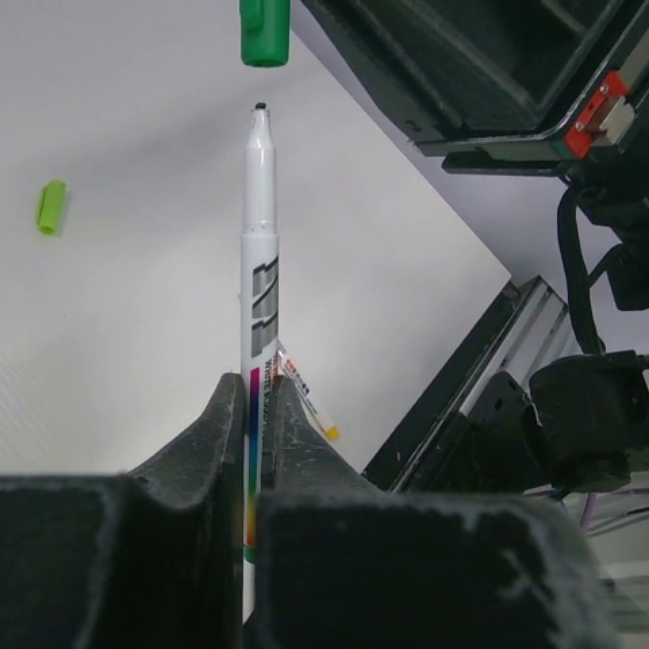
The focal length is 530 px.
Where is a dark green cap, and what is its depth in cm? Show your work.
Pixel: (264, 23)
Edges: (242, 33), (288, 33)
Apparent span = 288 - 242 = 46 px
Actual span ≈ 1.0 cm
Depth = focal length · actual span / apparent span = 530 · 1.0 / 46 = 11.5 cm
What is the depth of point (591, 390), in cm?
35.0
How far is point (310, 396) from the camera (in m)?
0.398
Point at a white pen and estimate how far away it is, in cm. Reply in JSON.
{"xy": [261, 219], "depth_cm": 13.1}
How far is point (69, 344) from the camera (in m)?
0.330
